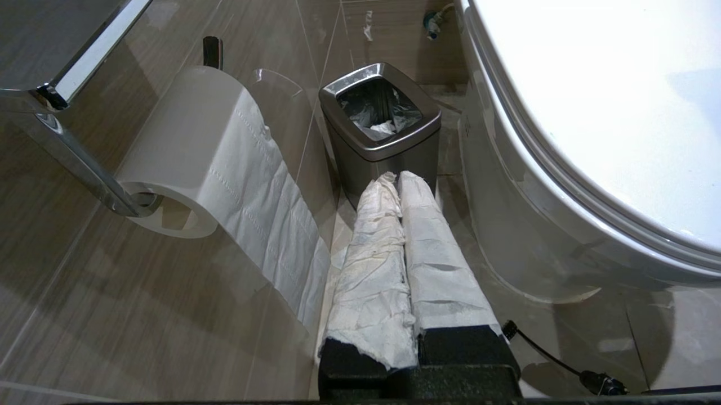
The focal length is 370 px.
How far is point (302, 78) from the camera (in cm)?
68.0
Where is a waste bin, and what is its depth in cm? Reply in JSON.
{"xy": [381, 113], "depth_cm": 86.2}
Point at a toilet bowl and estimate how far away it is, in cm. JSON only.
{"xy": [589, 125], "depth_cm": 39.2}
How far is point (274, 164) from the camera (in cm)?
30.3
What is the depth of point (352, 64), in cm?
118.6
